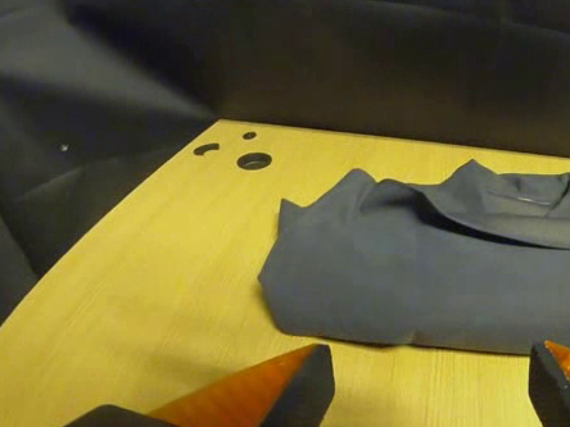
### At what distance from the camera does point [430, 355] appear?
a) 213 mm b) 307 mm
b

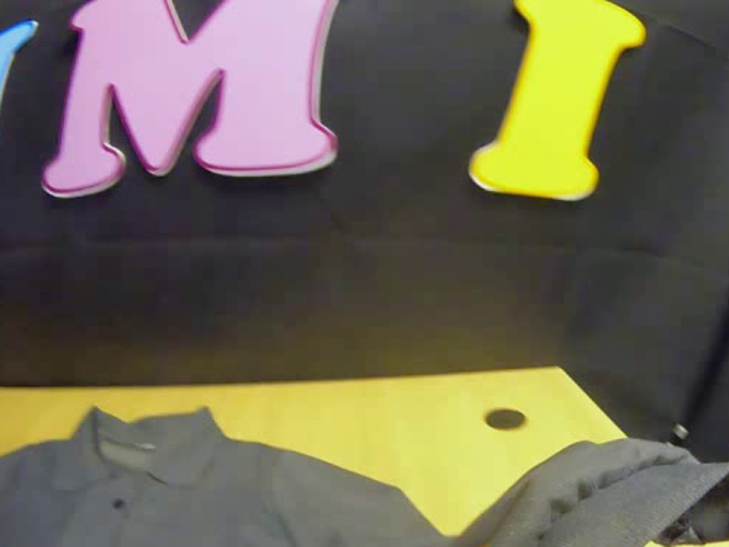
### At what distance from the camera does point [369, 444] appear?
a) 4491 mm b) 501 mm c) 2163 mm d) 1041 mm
b

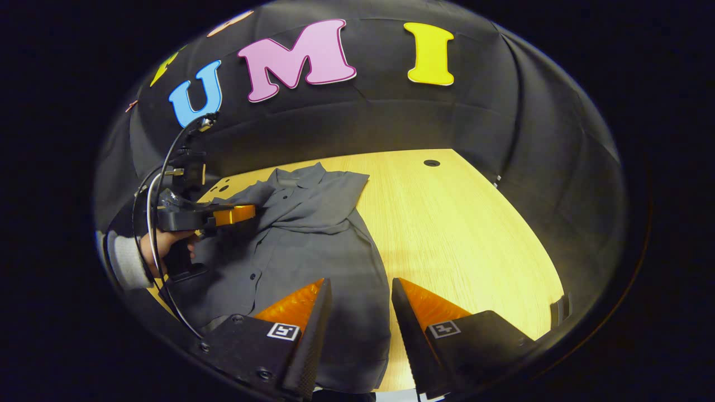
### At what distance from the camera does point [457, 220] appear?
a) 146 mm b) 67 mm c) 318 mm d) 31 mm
c

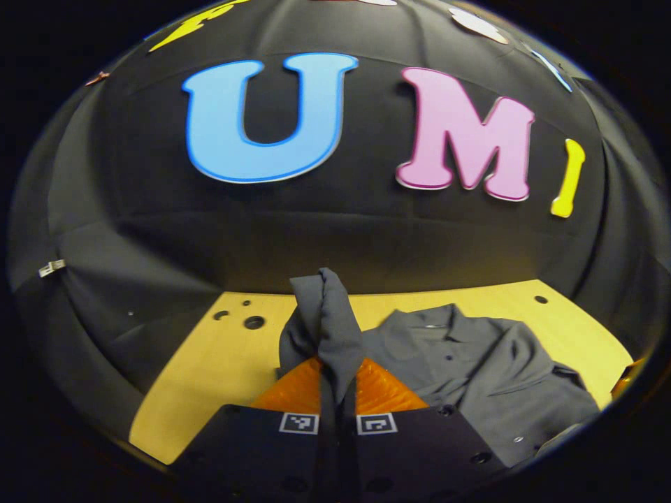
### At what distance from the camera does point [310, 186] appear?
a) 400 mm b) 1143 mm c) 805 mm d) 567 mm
a

